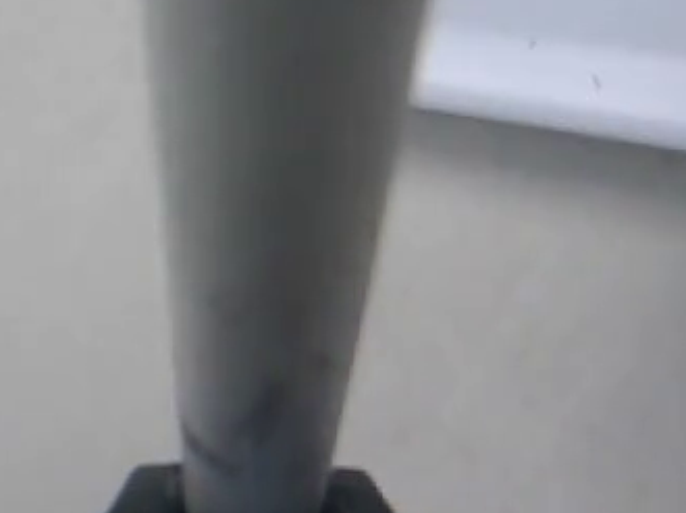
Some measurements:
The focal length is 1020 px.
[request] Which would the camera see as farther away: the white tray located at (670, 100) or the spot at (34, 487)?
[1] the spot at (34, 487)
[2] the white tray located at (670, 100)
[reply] [1]
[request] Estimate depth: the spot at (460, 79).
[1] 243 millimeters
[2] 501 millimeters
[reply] [1]
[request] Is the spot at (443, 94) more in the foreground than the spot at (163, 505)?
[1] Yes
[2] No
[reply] [2]
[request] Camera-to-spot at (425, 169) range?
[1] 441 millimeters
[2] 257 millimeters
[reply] [2]
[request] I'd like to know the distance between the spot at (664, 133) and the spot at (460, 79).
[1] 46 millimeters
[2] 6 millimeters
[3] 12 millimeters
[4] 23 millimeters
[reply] [1]
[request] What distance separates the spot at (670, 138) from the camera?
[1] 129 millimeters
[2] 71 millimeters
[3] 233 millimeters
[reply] [3]
